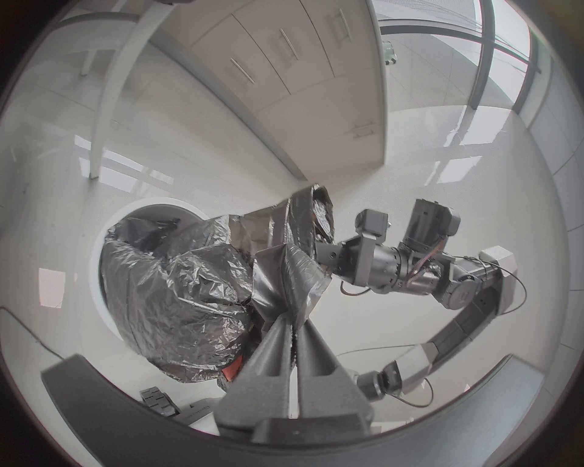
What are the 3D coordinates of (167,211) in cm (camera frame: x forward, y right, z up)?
(21.1, -19.9, 3.6)

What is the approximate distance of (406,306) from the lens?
840 mm

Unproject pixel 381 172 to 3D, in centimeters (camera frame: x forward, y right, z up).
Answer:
(109.9, 72.1, 48.5)

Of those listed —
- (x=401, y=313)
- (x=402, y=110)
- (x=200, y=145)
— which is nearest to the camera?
(x=200, y=145)

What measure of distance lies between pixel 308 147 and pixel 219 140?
593 mm

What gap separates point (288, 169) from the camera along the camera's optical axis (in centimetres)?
130.0

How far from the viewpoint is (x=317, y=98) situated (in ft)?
2.033

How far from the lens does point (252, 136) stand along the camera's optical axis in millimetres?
865

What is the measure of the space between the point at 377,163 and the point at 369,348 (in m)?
1.376

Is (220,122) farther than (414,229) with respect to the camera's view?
Yes

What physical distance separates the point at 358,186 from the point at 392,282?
3.857 ft

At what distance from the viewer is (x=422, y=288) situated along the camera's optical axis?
162 millimetres

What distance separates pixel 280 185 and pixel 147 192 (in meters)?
0.880

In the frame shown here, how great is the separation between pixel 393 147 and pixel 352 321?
4.649ft

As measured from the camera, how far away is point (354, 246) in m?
0.162

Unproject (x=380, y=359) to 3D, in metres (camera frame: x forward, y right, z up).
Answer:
(0.802, 0.604, -0.853)

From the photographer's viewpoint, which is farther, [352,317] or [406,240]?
[352,317]

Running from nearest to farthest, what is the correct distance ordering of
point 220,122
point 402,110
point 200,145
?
point 200,145 < point 220,122 < point 402,110

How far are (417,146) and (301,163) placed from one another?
3.294 ft

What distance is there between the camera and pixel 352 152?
101.4 centimetres

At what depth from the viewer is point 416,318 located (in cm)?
78.6

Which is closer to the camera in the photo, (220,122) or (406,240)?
(406,240)

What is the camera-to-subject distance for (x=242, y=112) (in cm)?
71.9
